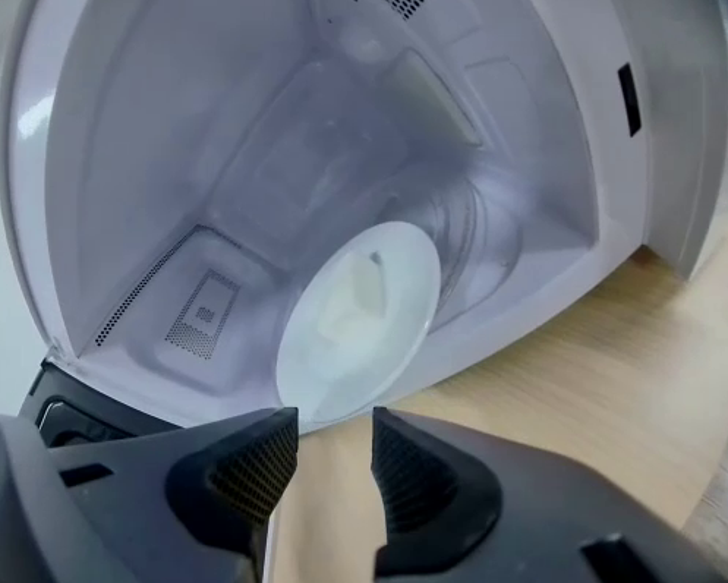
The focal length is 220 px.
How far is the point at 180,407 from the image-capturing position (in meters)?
0.14

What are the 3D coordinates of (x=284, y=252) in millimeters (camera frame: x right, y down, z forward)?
(-128, -64, 342)

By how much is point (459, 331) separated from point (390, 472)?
0.243 feet

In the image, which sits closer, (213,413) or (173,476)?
(173,476)

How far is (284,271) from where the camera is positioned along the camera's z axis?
354 millimetres

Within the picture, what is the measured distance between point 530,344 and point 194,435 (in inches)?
6.60

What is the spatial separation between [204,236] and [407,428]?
340 mm

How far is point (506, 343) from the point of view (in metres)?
0.11

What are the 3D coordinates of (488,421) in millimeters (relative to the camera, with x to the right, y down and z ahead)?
(73, 73, 109)

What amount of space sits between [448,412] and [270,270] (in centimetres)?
32.6

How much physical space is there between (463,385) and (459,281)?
0.07 metres

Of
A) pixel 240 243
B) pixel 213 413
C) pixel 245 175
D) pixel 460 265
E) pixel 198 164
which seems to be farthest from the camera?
pixel 240 243

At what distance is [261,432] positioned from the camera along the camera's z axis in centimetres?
6.7

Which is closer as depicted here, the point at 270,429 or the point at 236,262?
the point at 270,429

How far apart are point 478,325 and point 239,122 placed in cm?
30.5

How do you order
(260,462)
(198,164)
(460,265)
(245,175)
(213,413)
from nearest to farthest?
(260,462)
(460,265)
(213,413)
(198,164)
(245,175)

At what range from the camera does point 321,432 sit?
0.616ft

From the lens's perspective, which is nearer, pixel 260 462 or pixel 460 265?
pixel 260 462

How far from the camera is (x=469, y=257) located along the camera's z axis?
0.12m

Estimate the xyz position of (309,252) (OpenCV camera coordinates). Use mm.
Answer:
(-84, -61, 335)

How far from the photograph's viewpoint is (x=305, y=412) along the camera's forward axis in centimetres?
15.6

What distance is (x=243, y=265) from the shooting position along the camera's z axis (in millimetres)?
317

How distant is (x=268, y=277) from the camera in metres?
0.34
